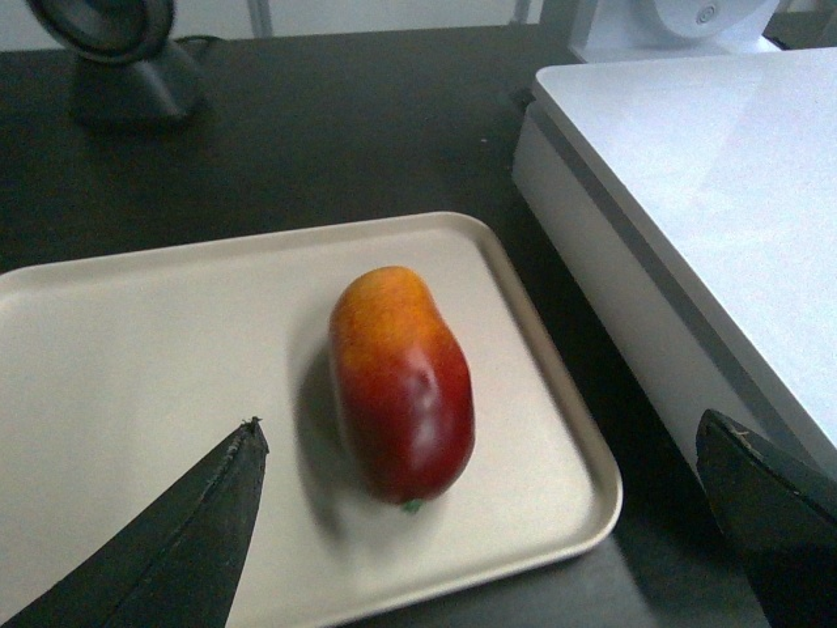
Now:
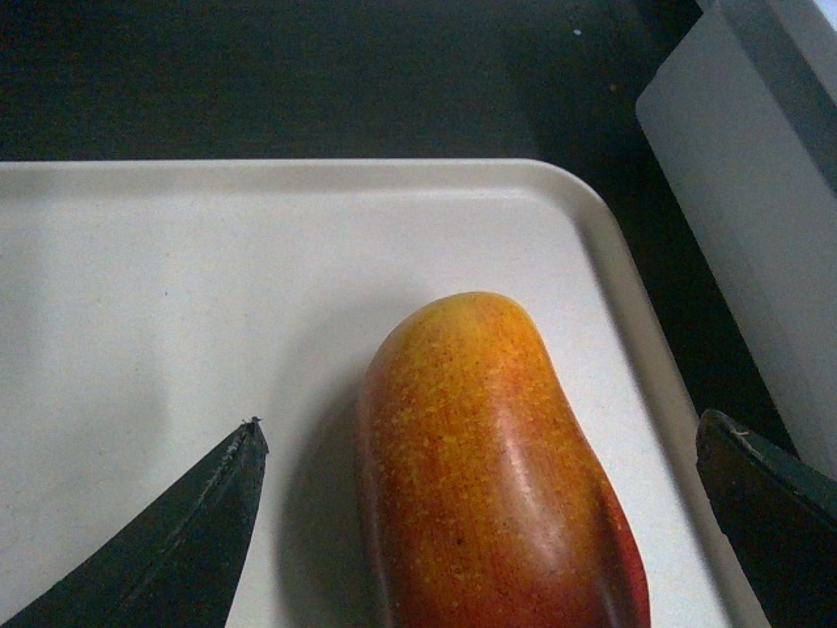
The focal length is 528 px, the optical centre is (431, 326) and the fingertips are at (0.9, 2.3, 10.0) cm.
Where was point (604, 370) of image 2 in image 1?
[495, 320]
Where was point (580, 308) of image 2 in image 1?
[478, 290]
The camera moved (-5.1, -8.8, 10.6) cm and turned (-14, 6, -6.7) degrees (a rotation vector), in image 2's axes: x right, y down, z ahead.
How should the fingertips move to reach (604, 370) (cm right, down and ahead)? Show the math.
Same point in image 1: (495, 320)
Lens distortion: small
Corrected for the turn = (495, 320) rotated by (14, -6, 6.7) degrees = (448, 193)
Parallax in y = 193 − 370 = -177 px
Pixels from centre = 193 − 326 = -133 px
Depth = (focal length × move down − pixels from centre × move ahead) ÷ parallax = (528 × (-8.8) − (-133) × 10.6) ÷ (-177) = (-4646.4 − (-1409.8)) ÷ (-177) = -3236.6 ÷ (-177) = 18.3 cm
Right of the camera = (x − centre x) × depth ÷ focal length = (604 − 431) × 18.3 ÷ 528 = 6.0 cm
Down from the camera = (y − centre y) × depth ÷ focal length = (370 − 326) × 18.3 ÷ 528 = 1.5 cm
From the fingertips = (right, down, depth) − fingertips = (6.0, 1.5, 18.3) − (0.9, 2.3, 10.0) = (5.1, -0.8, 8.3) cm
Between the fingers? no
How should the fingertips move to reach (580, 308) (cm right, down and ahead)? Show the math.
Same point in image 1: (478, 290)
Lens distortion: small
Corrected for the turn = (478, 290) rotated by (14, -6, 6.7) degrees = (435, 159)
Parallax in y = 159 − 308 = -149 px
Pixels from centre = 159 − 326 = -167 px
Depth = (focal length × move down − pixels from centre × move ahead) ÷ parallax = (528 × (-8.8) − (-167) × 10.6) ÷ (-149) = (-4646.4 − (-1770.2)) ÷ (-149) = -2876.2 ÷ (-149) = 19.3 cm
Right of the camera = (x − centre x) × depth ÷ focal length = (580 − 431) × 19.3 ÷ 528 = 5.4 cm
Down from the camera = (y − centre y) × depth ÷ focal length = (308 − 326) × 19.3 ÷ 528 = -0.7 cm
From the fingertips = (right, down, depth) − fingertips = (5.4, -0.7, 19.3) − (0.9, 2.3, 10.0) = (4.5, -3.0, 9.3) cm
Between the fingers? no
